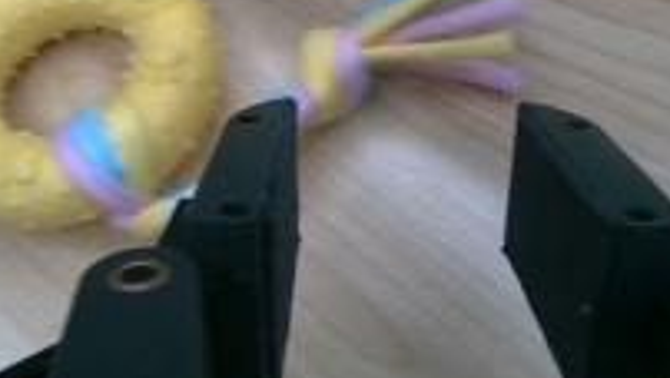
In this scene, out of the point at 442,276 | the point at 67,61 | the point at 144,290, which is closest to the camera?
the point at 144,290

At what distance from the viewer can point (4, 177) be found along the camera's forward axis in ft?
0.473

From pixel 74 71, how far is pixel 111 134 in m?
0.040

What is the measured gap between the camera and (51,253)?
0.155 m

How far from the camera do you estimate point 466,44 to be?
0.155 metres

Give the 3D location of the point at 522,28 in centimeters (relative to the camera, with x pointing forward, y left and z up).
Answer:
(16.7, -4.4, 3.8)

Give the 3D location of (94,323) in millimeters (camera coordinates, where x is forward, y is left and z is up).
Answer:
(64, 21, -12)

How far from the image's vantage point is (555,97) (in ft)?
0.521

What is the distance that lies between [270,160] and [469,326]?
7.3 cm

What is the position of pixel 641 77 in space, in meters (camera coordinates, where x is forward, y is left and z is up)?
(0.159, -0.069, 0.025)

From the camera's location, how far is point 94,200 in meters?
0.143

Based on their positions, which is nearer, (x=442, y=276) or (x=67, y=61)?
(x=442, y=276)

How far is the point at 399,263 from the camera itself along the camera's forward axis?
0.147m

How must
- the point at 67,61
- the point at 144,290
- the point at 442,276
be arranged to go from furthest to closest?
the point at 67,61
the point at 442,276
the point at 144,290

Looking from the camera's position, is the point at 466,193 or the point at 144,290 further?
the point at 466,193

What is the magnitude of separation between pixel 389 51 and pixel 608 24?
54mm

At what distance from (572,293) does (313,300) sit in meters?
0.073

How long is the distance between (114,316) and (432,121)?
0.107 m

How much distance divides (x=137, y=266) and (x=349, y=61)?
91mm

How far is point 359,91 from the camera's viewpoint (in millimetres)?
157

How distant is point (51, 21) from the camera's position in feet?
0.536

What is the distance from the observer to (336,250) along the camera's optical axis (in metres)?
0.150
